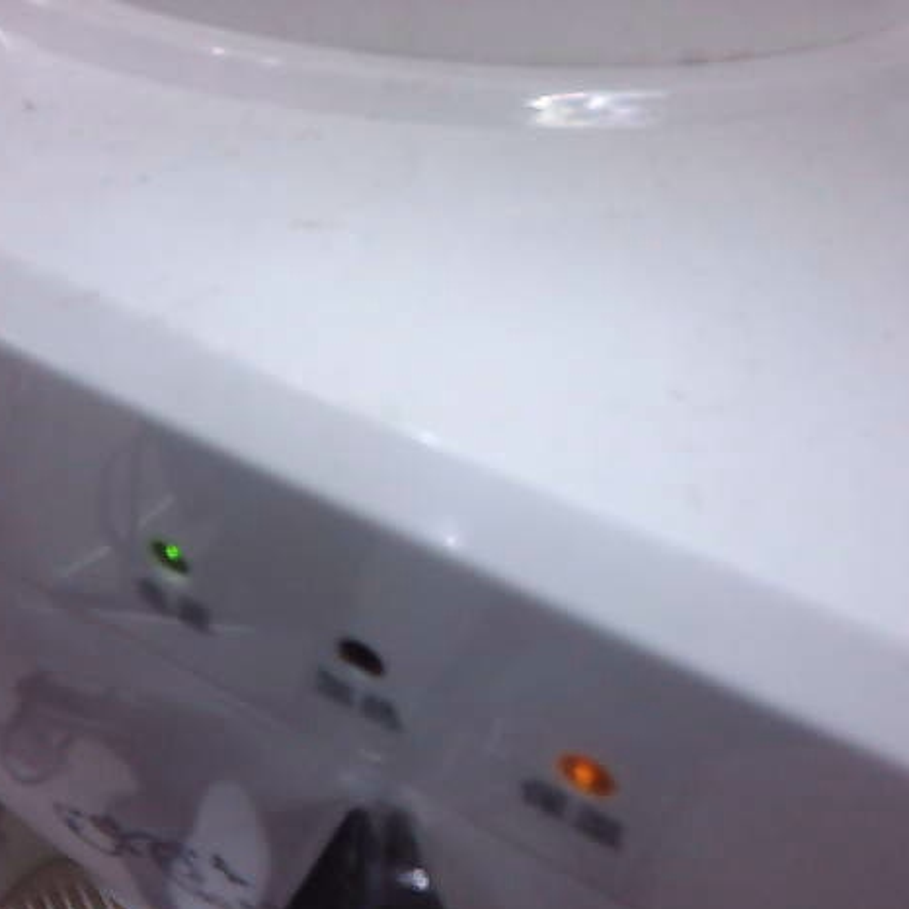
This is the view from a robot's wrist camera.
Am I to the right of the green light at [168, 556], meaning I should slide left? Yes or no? yes
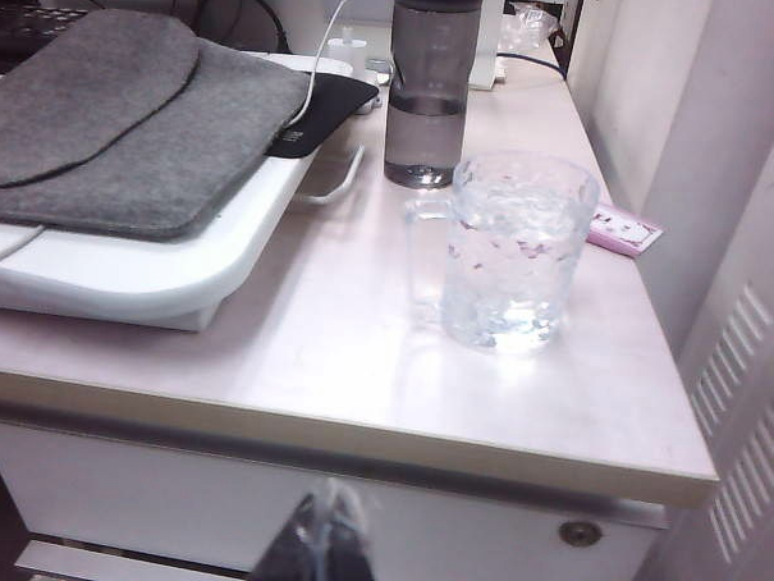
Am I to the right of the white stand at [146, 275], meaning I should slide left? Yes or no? yes
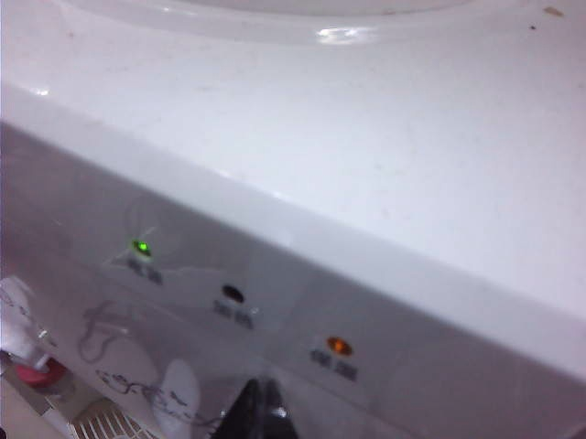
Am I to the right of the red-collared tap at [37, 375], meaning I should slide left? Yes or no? yes
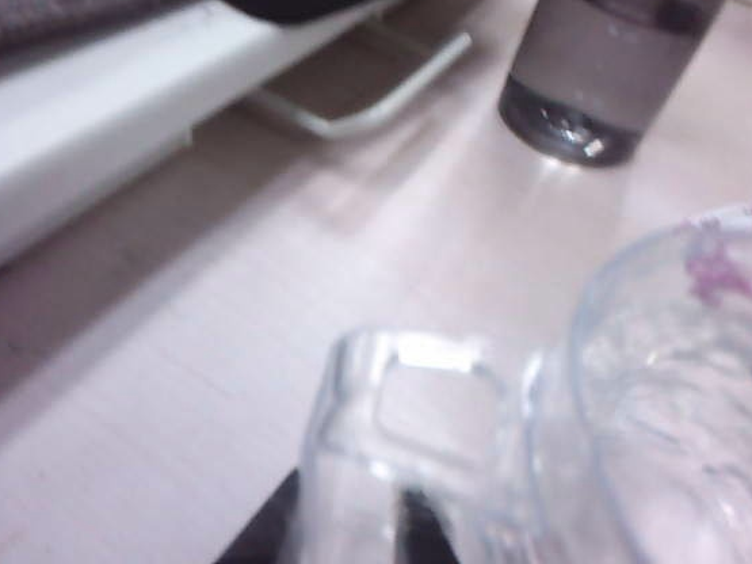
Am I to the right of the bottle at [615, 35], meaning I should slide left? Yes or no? no
